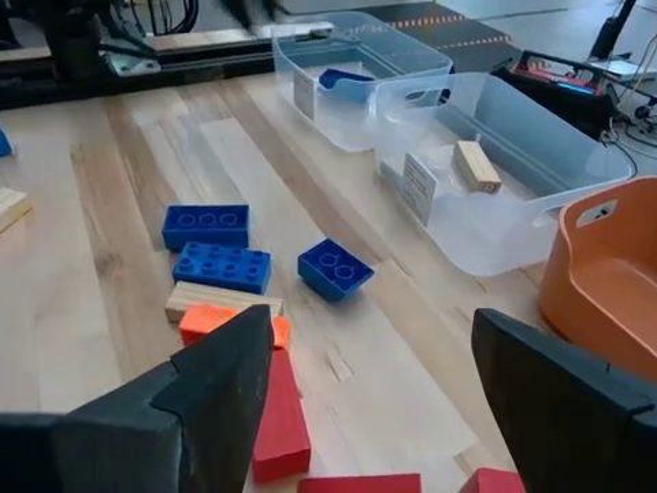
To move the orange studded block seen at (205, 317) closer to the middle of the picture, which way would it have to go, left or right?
right

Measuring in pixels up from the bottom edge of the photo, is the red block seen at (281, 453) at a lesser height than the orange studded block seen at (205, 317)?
yes

